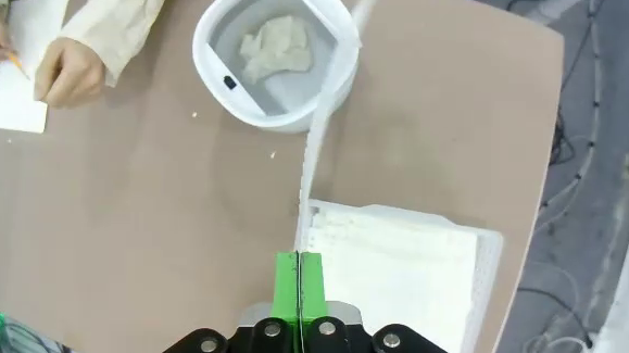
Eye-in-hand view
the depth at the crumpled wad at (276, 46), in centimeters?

about 40.7 cm

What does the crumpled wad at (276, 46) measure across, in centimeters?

about 7.9 cm

